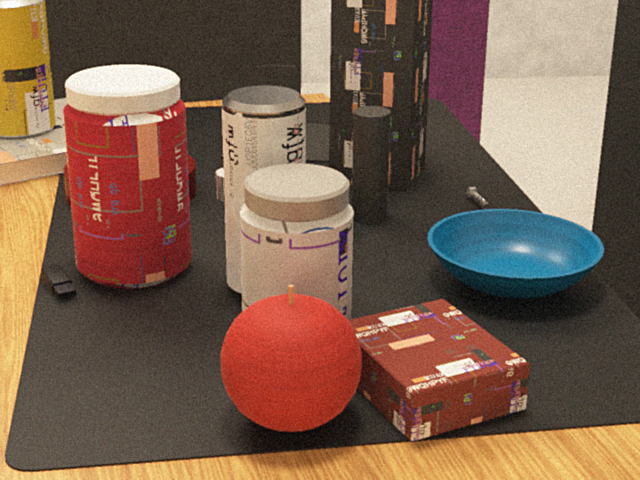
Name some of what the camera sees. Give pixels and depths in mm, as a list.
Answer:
- cylinder [370,164]: 825 mm
- bowl [515,251]: 784 mm

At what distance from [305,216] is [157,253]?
5.88 inches

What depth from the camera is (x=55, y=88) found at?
124.8cm

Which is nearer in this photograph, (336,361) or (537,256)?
(336,361)

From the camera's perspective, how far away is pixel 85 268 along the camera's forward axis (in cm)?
73.8

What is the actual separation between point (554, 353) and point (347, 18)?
0.344m

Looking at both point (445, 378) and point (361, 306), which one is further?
point (361, 306)

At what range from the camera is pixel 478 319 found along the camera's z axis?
2.297 feet

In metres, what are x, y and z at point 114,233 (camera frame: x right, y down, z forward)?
(-0.135, -0.004, 0.716)

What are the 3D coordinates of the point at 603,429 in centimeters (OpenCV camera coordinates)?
(15.2, 10.2, 58.7)

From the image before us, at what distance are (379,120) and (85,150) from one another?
0.746ft

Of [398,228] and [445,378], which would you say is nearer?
[445,378]

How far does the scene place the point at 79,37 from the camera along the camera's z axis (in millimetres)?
1233

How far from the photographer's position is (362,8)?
862 millimetres

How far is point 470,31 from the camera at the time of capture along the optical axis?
196.3 centimetres

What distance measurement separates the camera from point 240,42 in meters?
1.288

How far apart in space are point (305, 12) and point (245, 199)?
3.405 m

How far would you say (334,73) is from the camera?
35.02 inches
